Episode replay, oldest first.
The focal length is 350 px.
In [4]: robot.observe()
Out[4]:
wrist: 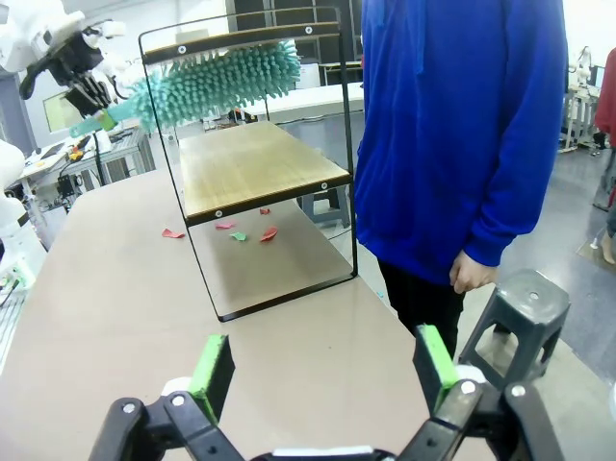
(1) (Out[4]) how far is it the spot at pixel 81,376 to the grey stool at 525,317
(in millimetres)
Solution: The distance separating the spot at pixel 81,376 and the grey stool at 525,317 is roughly 1105 millimeters.
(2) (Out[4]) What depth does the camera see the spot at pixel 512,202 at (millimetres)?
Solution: Along the camera's viewing axis, the spot at pixel 512,202 is 439 millimeters out.
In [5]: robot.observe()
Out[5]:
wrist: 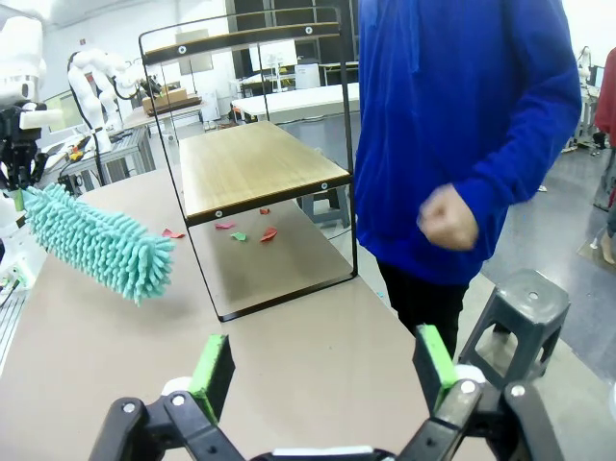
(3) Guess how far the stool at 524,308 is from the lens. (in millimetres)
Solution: From the viewpoint of this photo, the stool at 524,308 is 922 millimeters away.
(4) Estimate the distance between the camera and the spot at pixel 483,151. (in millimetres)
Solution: In camera coordinates, the spot at pixel 483,151 has a depth of 462 millimeters.
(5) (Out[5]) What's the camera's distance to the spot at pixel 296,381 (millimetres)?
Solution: From the lens, the spot at pixel 296,381 is about 357 millimeters away.
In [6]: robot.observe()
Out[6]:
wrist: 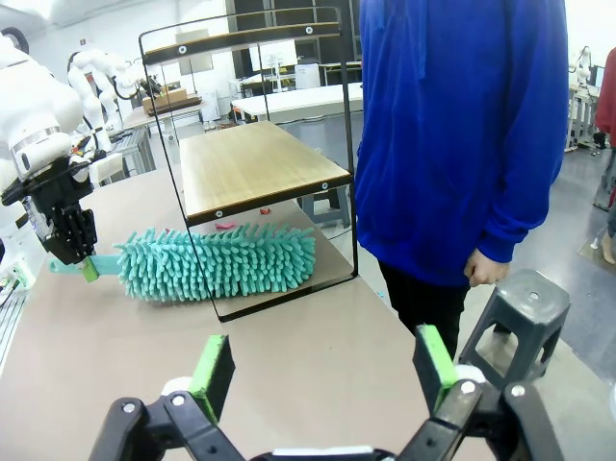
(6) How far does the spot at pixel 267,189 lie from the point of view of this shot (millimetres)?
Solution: The depth of the spot at pixel 267,189 is 396 millimeters.
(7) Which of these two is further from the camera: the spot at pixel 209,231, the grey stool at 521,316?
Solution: Of the spot at pixel 209,231 and the grey stool at 521,316, the more distant from the viewpoint is the grey stool at 521,316.
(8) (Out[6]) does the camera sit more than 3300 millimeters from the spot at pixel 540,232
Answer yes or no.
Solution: No.
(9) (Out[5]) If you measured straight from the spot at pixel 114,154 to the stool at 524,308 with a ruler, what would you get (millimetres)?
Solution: The estimated distance from the stool at 524,308 to the spot at pixel 114,154 is 2346 millimeters.
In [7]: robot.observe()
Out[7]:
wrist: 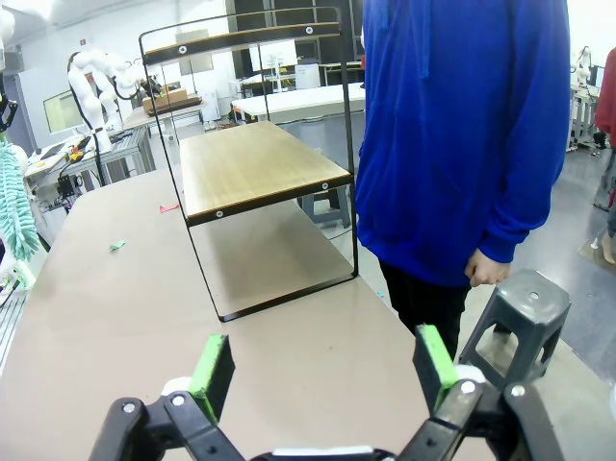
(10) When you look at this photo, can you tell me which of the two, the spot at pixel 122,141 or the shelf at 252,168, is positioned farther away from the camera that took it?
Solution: Of the two, the spot at pixel 122,141 and the shelf at 252,168, the farther is the spot at pixel 122,141.
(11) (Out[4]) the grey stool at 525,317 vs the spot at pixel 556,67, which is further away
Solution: Between the grey stool at 525,317 and the spot at pixel 556,67, the greater distance from the camera belongs to the grey stool at 525,317.
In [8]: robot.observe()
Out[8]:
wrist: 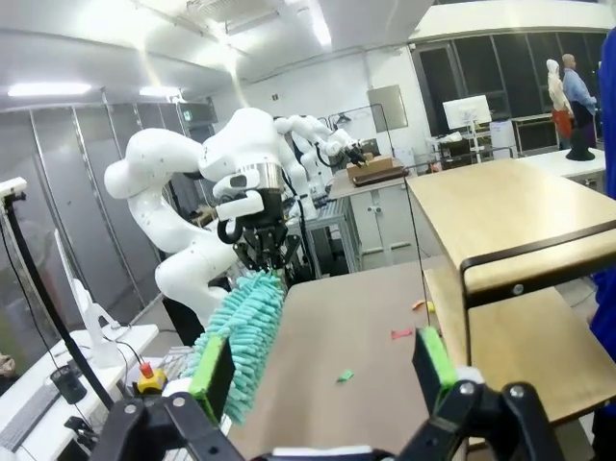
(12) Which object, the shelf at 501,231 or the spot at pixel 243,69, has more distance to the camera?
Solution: Of the pair the shelf at 501,231 and the spot at pixel 243,69, the one farther out is the spot at pixel 243,69.
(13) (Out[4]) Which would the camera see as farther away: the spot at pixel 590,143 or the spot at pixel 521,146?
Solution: Of the spot at pixel 590,143 and the spot at pixel 521,146, the one sitting further away is the spot at pixel 590,143.
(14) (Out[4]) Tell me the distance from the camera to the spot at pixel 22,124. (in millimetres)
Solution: From the lens, the spot at pixel 22,124 is about 3998 millimeters away.
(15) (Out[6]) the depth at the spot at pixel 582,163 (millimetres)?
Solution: The depth of the spot at pixel 582,163 is 2694 millimeters.
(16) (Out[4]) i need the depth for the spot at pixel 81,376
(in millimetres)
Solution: As far as I can tell, the spot at pixel 81,376 is 368 millimeters from the camera.
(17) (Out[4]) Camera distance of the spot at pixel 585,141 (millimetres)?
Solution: The spot at pixel 585,141 is at a depth of 3156 millimeters.
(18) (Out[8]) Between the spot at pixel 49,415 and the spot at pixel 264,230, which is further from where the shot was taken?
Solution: Of the pair the spot at pixel 264,230 and the spot at pixel 49,415, the one farther out is the spot at pixel 49,415.
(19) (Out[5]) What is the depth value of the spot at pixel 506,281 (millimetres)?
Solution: The depth of the spot at pixel 506,281 is 1023 millimeters.
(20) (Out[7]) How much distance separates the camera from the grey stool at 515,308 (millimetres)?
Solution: The image puts the grey stool at 515,308 at a depth of 932 millimeters.
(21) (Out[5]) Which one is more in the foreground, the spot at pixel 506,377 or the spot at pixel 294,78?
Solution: Of the spot at pixel 506,377 and the spot at pixel 294,78, the camera is closer to the spot at pixel 506,377.
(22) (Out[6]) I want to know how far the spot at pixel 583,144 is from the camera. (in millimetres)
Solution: The depth of the spot at pixel 583,144 is 3173 millimeters.
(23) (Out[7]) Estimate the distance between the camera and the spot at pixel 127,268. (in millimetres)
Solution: In camera coordinates, the spot at pixel 127,268 has a depth of 579 millimeters.
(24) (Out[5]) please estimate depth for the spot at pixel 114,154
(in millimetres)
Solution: Relative to the camera, the spot at pixel 114,154 sits at a depth of 1981 millimeters.
